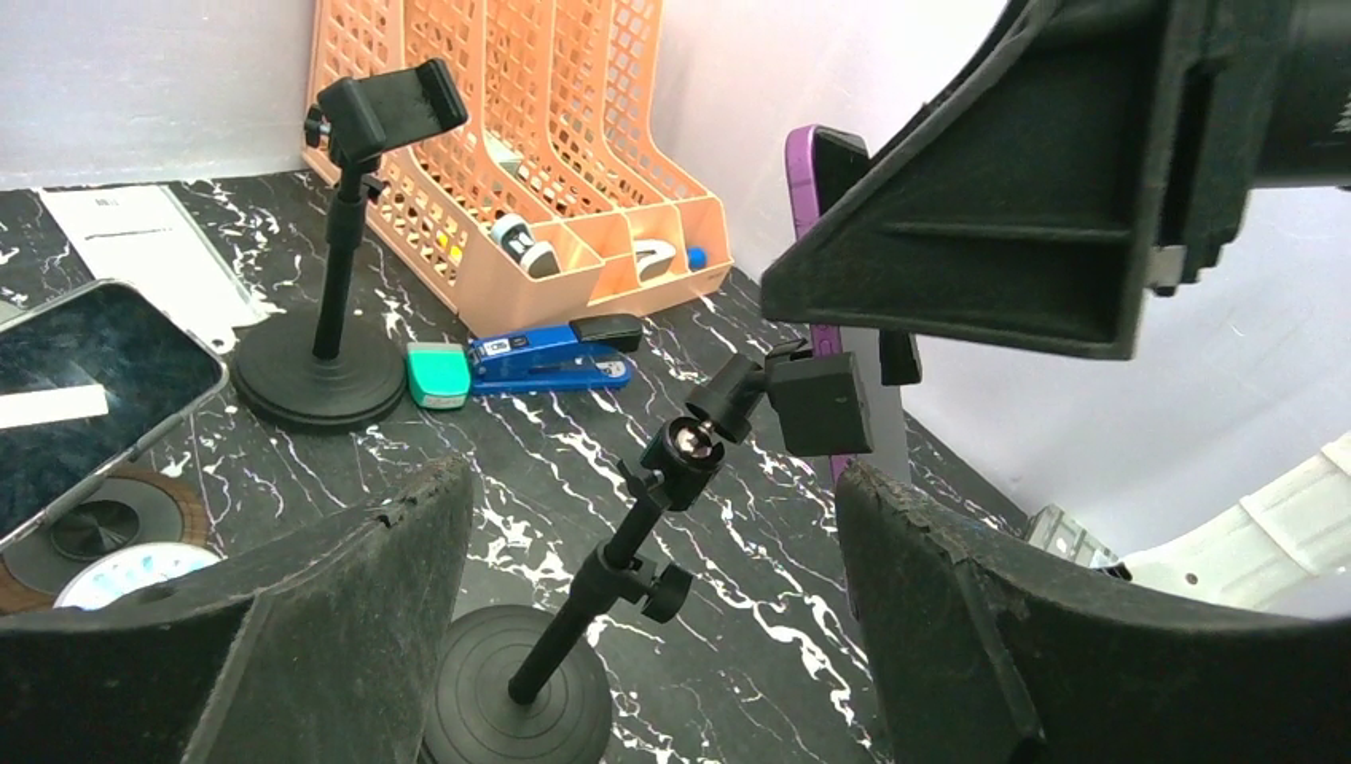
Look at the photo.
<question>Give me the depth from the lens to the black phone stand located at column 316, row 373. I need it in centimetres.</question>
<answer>Maybe 46.5 cm.</answer>
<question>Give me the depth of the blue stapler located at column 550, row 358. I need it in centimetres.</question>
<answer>Maybe 55.5 cm.</answer>
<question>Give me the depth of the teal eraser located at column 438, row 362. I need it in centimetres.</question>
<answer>Maybe 51.5 cm.</answer>
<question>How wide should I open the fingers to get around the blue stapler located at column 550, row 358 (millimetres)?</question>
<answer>It's about 54 mm across.</answer>
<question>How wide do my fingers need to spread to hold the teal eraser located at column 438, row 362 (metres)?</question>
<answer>About 0.044 m, judging by the image.</answer>
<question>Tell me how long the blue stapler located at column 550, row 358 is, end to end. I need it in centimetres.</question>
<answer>Roughly 14.1 cm.</answer>
